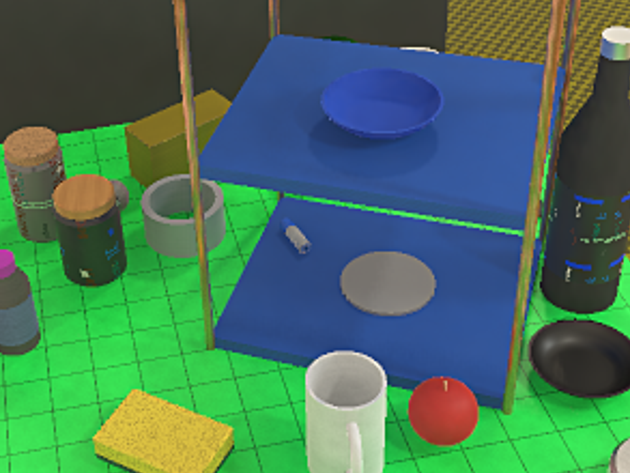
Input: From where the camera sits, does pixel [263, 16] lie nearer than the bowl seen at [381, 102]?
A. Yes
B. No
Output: B. No
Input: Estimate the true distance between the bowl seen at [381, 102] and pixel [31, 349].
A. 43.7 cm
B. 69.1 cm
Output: A. 43.7 cm
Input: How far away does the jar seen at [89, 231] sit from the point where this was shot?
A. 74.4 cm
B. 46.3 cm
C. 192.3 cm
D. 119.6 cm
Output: D. 119.6 cm
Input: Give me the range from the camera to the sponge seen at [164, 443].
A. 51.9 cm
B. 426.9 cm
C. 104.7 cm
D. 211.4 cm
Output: C. 104.7 cm
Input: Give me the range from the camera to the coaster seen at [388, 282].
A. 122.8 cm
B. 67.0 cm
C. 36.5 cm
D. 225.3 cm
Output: A. 122.8 cm
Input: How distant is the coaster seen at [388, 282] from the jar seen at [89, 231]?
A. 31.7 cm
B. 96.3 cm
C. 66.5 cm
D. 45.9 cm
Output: A. 31.7 cm
